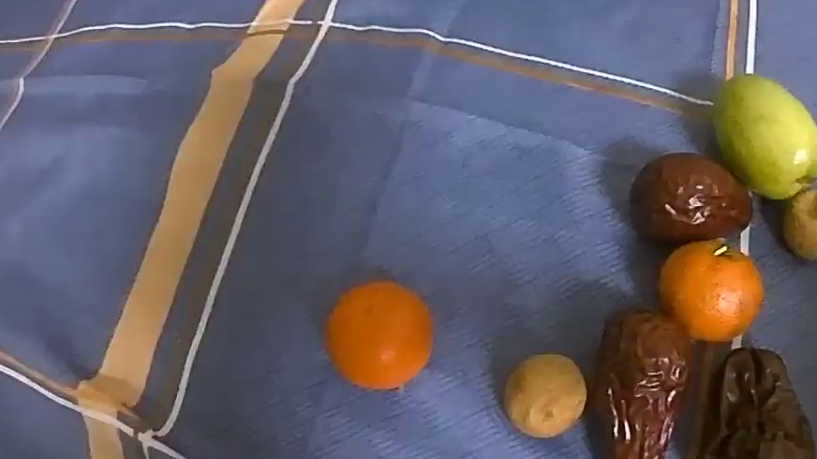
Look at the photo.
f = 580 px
In the camera image, the green fruit at <766, 133> is present on which side of the small tan fruit at <542, 391>: right or left? Right.
Camera's view: is leftward or rightward the way to push the green fruit at <766, 133> so it ends up touching the small tan fruit at <542, 391>? Leftward.
